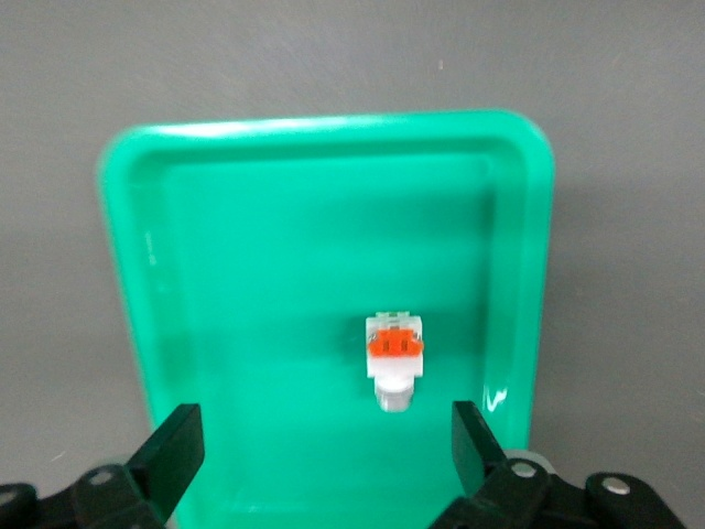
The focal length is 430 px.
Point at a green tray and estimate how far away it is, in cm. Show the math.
Location: (332, 220)
Edge pixels: (130, 331), (541, 316)
Size in the image = sqrt((541 - 130)^2 + (331 - 316)^2) = 411 px
Real size: about 26.6 cm
Depth = focal length * real size / size in the image = 430 * 26.6 / 411 = 27.8 cm
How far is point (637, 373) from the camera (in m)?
0.312
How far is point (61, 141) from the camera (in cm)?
27.1
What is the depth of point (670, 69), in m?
0.250
